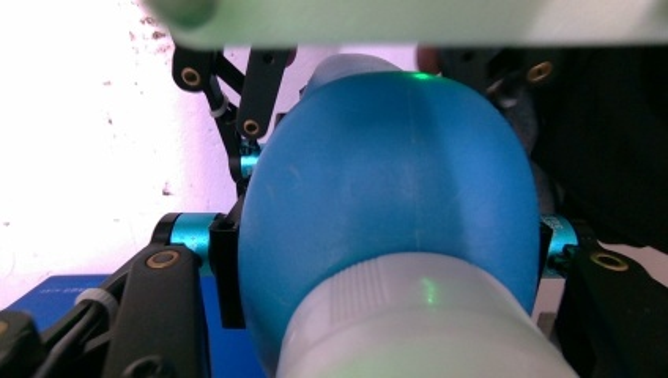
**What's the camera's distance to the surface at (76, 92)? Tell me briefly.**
284 millimetres, roughly.

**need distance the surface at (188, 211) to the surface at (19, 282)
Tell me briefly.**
About 190 millimetres.

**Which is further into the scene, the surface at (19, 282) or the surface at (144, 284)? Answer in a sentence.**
The surface at (19, 282) is the farther one.

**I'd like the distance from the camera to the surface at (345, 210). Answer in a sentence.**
I'd say 69 millimetres.

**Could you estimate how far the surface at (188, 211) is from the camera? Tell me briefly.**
Looks like 323 millimetres.

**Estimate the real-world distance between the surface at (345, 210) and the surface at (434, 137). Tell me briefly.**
Around 24 millimetres, point to point.

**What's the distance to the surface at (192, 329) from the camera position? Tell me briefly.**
Somewhere near 63 millimetres.

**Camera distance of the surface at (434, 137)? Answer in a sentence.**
Its depth is about 71 millimetres.

